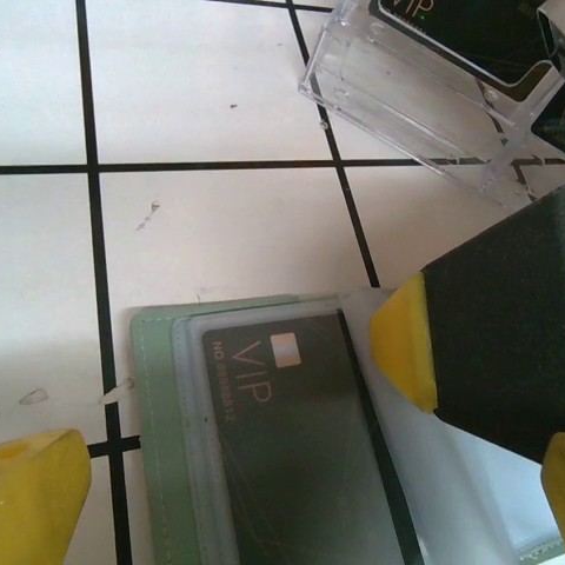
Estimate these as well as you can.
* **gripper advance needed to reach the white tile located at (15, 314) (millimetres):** 55
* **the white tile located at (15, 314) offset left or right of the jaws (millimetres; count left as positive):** 94
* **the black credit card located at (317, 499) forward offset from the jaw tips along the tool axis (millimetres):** 27
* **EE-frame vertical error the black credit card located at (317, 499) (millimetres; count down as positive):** 46
